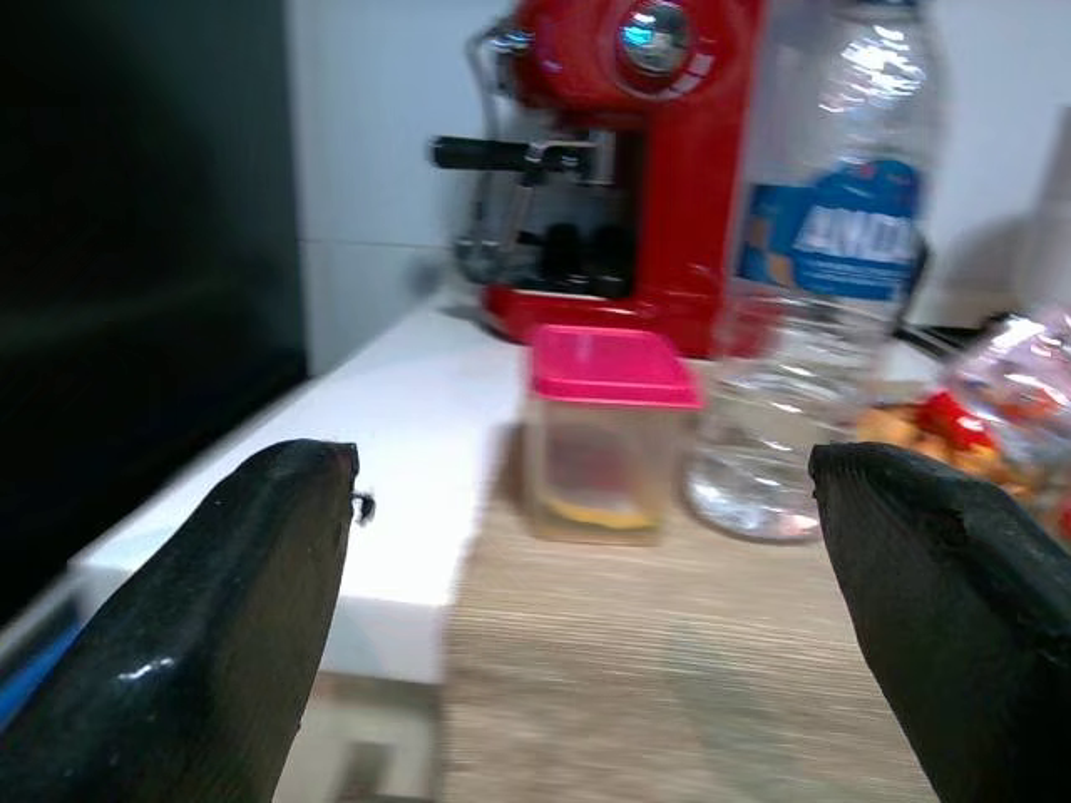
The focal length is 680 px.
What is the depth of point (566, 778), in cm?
22.3
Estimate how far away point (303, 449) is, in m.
0.088
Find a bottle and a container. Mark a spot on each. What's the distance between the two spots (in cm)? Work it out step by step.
Bottle: at (819, 301), depth ≈ 23.6 cm
Container: at (609, 432), depth ≈ 24.3 cm
Gap in the image plane ≈ 8.5 cm
Depth gap = 24.3 − 23.6 = 0.7 cm
Total distance = √(gap in the image plane² + depth gap²) = √(8.5² + 0.7²) = 8.5 cm
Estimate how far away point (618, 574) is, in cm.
23.8
